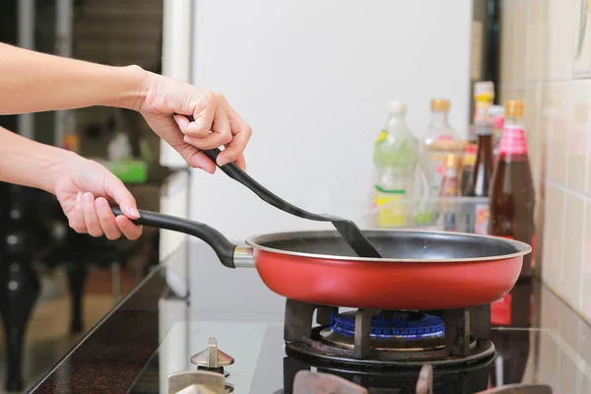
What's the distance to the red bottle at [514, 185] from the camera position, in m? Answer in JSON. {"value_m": 1.74}
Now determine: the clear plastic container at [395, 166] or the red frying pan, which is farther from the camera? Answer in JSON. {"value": "clear plastic container"}
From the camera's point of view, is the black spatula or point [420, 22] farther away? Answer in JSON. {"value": "point [420, 22]"}
